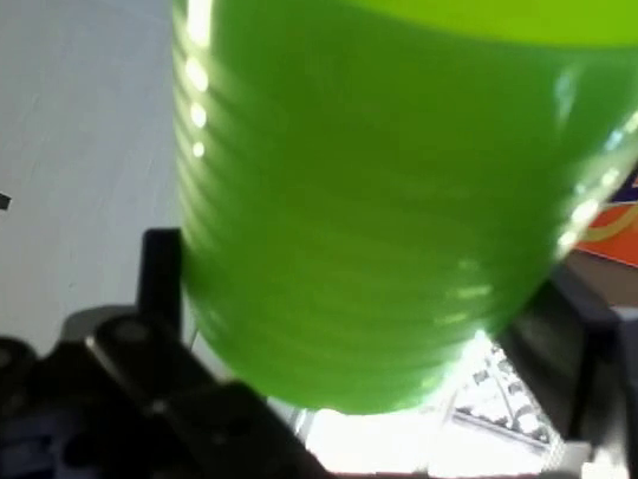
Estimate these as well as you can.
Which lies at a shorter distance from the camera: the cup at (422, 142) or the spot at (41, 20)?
the cup at (422, 142)
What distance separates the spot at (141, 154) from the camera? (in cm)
approx. 131.0 centimeters
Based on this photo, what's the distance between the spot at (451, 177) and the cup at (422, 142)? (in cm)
approx. 0.7 centimeters
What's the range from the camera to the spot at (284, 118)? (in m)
approx. 0.102 meters
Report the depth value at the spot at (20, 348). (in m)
approx. 0.112 meters
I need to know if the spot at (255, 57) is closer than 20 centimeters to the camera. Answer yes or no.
yes
